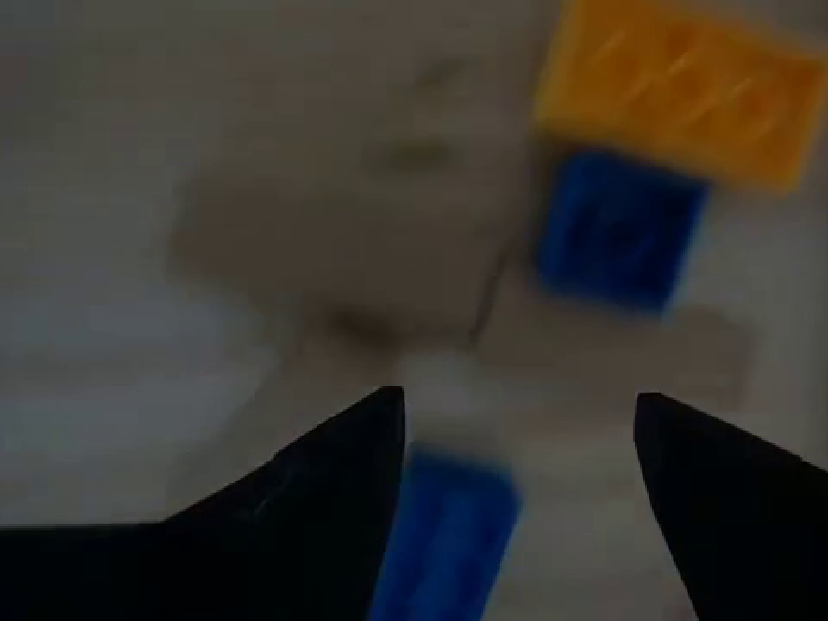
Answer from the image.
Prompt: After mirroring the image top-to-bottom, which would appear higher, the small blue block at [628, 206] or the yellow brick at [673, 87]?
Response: the small blue block

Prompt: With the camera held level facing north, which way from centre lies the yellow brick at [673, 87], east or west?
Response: east

